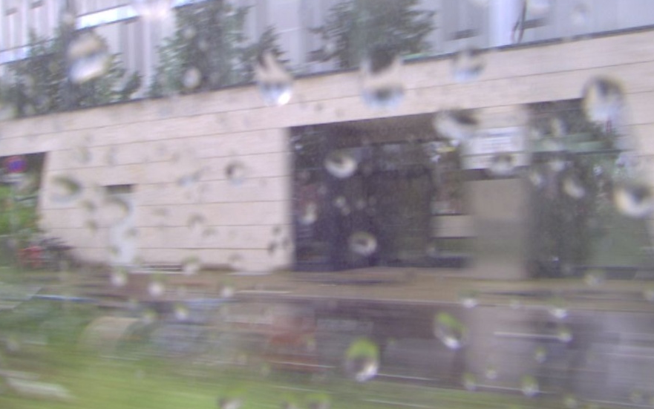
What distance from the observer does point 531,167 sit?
16322 millimetres

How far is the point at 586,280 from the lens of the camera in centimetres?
1534

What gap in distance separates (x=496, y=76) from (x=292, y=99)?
211 inches

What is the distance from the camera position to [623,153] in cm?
1497

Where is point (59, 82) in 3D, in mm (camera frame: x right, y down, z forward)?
(-10287, -4504, 27852)

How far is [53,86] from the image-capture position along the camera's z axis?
2770 cm

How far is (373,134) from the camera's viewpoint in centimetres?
2015

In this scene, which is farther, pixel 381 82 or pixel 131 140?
pixel 131 140

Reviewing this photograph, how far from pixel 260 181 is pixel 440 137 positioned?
4.88 metres

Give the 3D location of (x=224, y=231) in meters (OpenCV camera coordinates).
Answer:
(-2.84, 0.71, 20.04)

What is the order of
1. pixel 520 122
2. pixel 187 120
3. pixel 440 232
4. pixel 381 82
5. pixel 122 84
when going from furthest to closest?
pixel 122 84
pixel 187 120
pixel 440 232
pixel 381 82
pixel 520 122

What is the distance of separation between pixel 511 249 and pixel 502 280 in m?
0.67

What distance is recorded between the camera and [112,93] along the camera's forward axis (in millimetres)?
24928

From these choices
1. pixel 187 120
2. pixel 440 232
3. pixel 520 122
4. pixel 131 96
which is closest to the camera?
pixel 520 122

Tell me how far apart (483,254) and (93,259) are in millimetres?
12918

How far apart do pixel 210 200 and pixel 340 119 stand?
458cm

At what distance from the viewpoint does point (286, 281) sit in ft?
57.5

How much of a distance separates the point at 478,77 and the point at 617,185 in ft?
12.9

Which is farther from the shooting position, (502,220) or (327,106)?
(327,106)

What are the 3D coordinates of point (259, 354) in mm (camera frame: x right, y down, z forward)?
(-522, 1113, 5564)

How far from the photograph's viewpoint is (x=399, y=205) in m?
22.1

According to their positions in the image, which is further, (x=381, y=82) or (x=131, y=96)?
(x=131, y=96)

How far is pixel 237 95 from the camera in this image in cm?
1981
